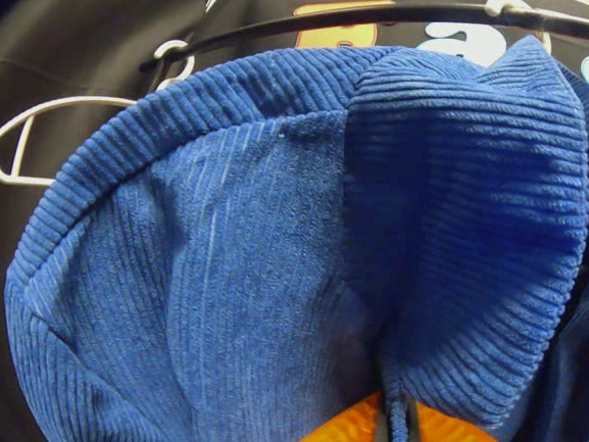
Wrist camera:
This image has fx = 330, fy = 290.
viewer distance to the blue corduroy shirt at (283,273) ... 10.2 cm.
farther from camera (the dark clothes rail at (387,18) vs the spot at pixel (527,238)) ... The dark clothes rail at (387,18).
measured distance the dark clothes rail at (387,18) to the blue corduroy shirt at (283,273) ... 19.9 cm.
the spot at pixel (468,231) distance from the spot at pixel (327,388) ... 8.6 cm.
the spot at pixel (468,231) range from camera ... 8.3 cm.
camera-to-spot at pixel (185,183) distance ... 9.2 cm.
